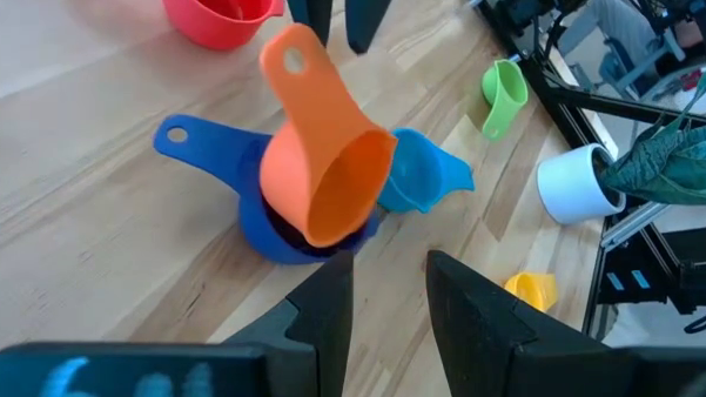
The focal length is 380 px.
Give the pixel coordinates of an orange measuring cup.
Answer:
[323, 165]

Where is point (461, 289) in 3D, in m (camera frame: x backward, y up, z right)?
(-0.079, -0.019, 0.023)

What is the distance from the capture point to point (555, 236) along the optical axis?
1.708 ft

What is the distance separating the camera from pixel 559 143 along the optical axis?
610 millimetres

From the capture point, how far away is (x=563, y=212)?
0.516 metres

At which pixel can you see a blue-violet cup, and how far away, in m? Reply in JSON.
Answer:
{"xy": [212, 147], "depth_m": 0.226}

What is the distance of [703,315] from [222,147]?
0.970m

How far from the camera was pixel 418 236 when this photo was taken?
0.368 metres

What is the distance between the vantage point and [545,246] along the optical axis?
19.65 inches

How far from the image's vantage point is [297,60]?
6.14 inches

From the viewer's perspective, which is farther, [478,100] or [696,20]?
[696,20]

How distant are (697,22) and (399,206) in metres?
1.574

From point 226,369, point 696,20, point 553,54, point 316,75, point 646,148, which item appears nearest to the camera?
point 226,369

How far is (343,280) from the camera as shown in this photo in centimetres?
8.4

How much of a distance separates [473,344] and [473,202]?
0.379 m

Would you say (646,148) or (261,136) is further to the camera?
(646,148)

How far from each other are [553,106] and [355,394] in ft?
1.791

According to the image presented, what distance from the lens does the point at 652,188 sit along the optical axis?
1.444 feet

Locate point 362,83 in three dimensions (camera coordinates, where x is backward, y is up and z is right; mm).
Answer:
(-383, 115, 10)
